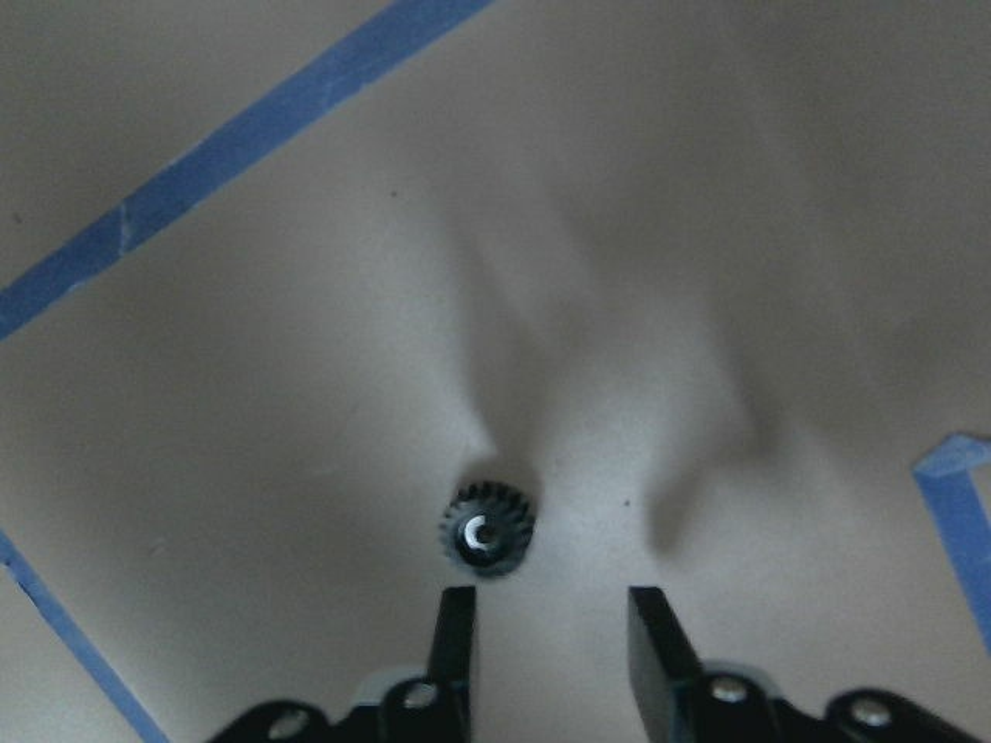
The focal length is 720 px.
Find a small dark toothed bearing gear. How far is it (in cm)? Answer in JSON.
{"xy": [486, 527], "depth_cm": 17.5}
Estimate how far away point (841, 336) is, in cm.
14.5
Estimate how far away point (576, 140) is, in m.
0.141
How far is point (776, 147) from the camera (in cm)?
13.5
